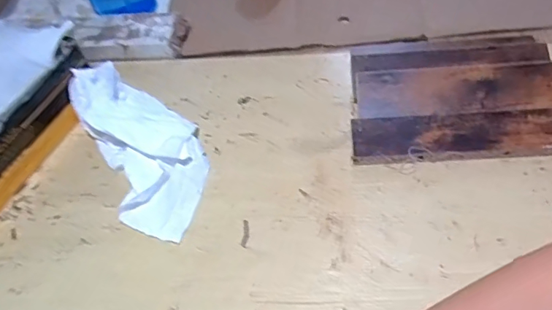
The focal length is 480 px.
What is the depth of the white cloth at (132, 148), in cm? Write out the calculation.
Opposite edges: (106, 61), (180, 241)
Physical size ≈ 23.2 cm
Size in pixels = √((180 − 106)² + (241 − 61)²) = 195 px
Distance = focal length × physical size ÷ size in pixels = 480 × 23.2 ÷ 195 = 57.1 cm
